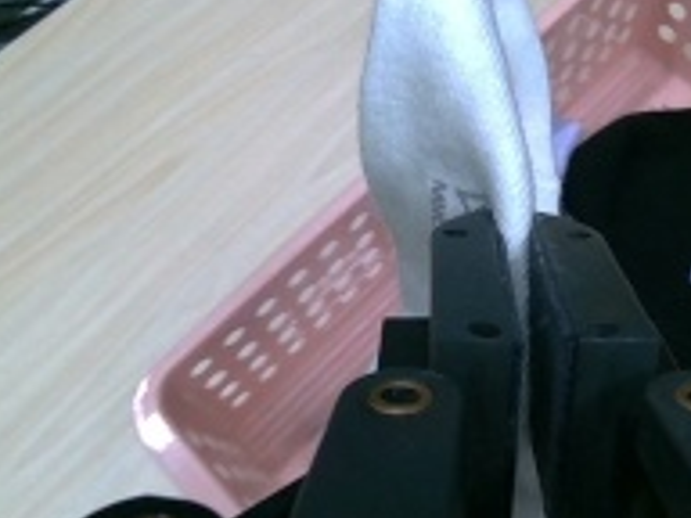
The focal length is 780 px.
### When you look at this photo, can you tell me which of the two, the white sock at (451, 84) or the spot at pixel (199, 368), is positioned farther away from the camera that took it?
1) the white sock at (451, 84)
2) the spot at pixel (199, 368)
2

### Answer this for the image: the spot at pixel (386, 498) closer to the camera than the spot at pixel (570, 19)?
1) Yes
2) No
1

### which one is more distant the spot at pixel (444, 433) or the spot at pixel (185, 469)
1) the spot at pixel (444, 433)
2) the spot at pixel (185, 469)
2

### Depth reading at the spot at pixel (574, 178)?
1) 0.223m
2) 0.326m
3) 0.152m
2

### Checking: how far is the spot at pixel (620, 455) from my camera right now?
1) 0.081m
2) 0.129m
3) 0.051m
1

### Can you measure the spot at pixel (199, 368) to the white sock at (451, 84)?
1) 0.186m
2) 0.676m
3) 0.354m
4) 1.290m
1

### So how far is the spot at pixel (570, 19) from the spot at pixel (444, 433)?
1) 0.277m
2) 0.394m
1

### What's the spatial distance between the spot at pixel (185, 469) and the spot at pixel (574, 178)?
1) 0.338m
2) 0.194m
2

